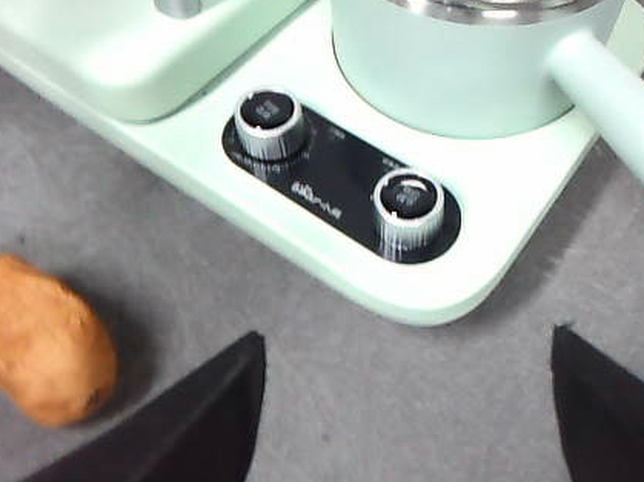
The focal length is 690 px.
claw tip to the potato at 29,340 distance: 24.7 cm
end effector tip to the steamer at 472,51 distance: 20.7 cm
